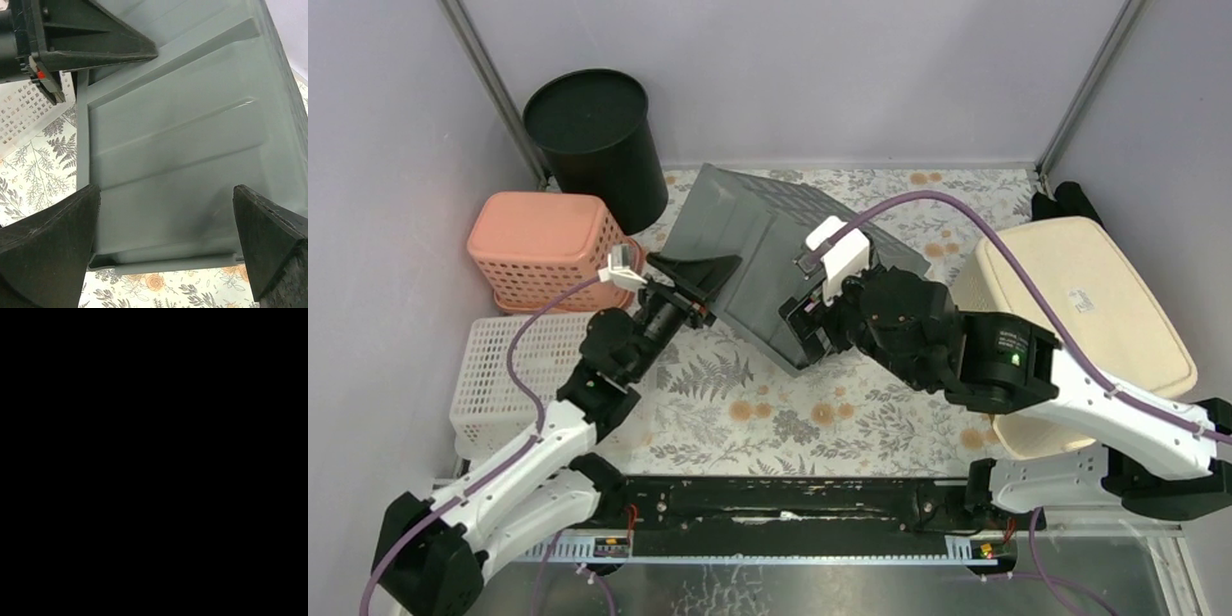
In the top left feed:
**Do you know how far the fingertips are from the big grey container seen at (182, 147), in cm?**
5.1 cm

